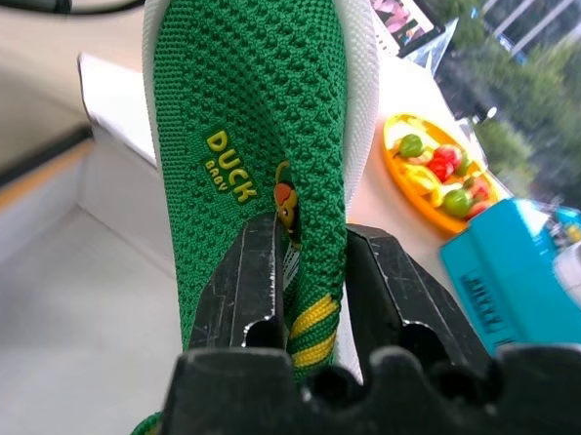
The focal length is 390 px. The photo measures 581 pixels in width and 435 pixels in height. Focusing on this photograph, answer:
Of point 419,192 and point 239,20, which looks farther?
point 419,192

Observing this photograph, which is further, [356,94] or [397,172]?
[397,172]

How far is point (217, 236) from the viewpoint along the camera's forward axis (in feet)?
0.380

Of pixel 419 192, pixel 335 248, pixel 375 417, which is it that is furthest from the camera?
pixel 419 192

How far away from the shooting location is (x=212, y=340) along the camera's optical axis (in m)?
0.060

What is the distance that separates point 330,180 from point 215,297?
0.122 ft

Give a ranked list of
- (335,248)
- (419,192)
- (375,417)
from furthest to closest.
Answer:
(419,192) > (335,248) > (375,417)

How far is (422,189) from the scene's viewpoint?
47.5cm

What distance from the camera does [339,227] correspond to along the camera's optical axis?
0.085m

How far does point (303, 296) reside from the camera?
0.086m

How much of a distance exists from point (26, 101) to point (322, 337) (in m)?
0.234

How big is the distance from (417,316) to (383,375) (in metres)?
0.014

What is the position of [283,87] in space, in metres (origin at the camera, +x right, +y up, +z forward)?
(-0.002, 0.031, 0.092)

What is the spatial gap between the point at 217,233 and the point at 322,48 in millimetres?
60

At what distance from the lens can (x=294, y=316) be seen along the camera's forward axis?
0.285 ft

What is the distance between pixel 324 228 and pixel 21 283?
175mm

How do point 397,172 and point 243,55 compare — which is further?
point 397,172

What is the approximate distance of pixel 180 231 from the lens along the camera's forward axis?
0.123m

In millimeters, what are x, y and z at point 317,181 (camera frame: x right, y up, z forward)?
(6, 8, 87)

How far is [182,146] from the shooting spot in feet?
0.387

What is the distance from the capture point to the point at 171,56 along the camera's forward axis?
10.9 centimetres

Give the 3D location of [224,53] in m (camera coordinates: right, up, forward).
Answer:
(-0.017, 0.043, 0.100)

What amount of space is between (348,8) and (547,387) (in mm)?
87
